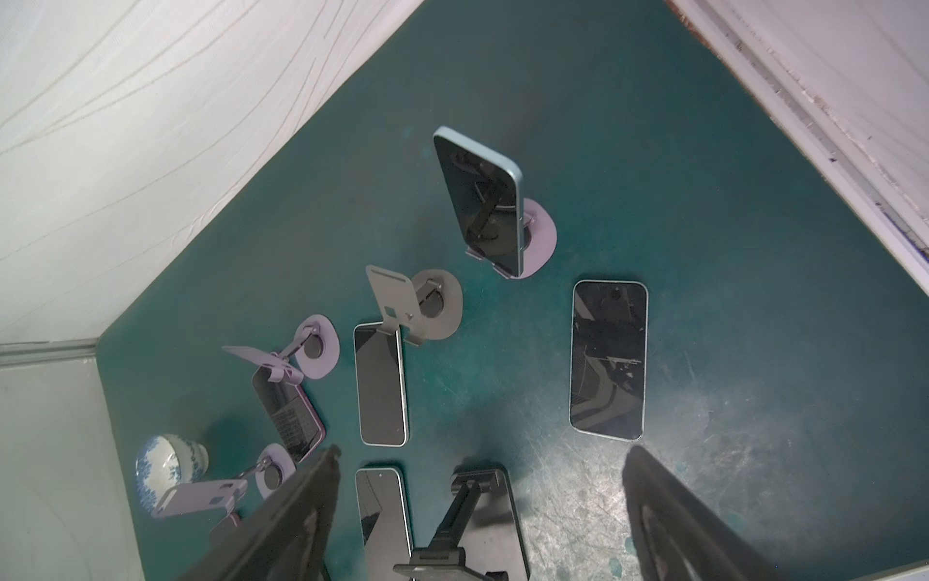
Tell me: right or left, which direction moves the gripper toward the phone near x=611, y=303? right
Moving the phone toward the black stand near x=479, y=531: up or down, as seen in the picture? down
